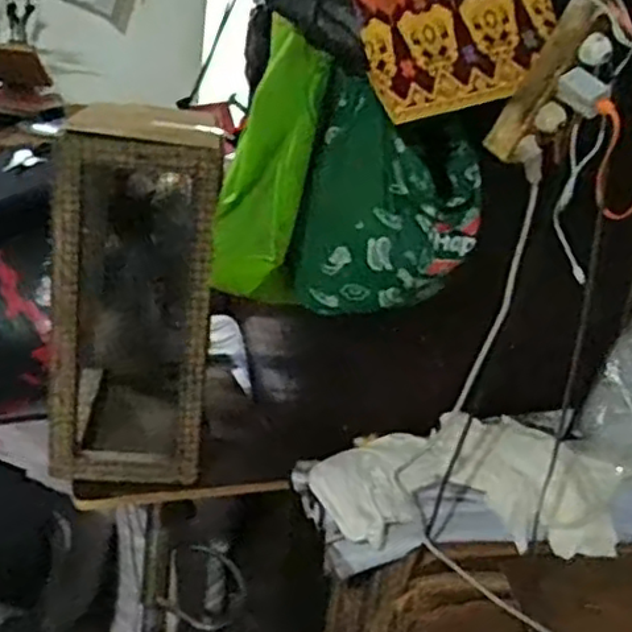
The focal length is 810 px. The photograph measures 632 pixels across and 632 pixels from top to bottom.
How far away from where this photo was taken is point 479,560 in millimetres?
1267

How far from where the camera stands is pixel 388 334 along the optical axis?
4.611ft

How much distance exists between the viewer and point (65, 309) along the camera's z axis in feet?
3.942

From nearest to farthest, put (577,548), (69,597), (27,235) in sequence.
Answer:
(577,548)
(27,235)
(69,597)

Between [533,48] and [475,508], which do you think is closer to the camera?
[533,48]

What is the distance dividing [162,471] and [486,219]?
665 millimetres

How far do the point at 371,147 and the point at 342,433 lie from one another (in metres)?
0.635

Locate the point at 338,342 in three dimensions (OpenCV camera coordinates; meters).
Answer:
(0.041, 0.049, 1.491)

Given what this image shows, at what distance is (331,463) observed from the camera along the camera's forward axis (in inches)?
52.10

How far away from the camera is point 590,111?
95.3 centimetres

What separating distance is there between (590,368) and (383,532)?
0.489m

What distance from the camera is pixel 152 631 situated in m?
1.687

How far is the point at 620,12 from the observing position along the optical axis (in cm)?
93.1

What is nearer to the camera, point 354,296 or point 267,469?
point 354,296

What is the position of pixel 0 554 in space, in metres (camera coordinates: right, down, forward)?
(-0.629, 0.476, 1.606)

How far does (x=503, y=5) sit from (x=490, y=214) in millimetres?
270

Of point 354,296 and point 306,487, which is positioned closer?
point 354,296

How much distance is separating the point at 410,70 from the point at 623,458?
0.814 meters

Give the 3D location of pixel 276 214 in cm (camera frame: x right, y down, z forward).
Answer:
(-5.4, -13.9, 110.5)

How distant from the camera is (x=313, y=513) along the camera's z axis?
1.355 meters

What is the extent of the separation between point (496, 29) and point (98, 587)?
67.97 inches

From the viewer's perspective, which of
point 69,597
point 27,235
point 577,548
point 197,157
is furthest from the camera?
point 69,597

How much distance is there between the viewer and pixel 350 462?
1.312 m
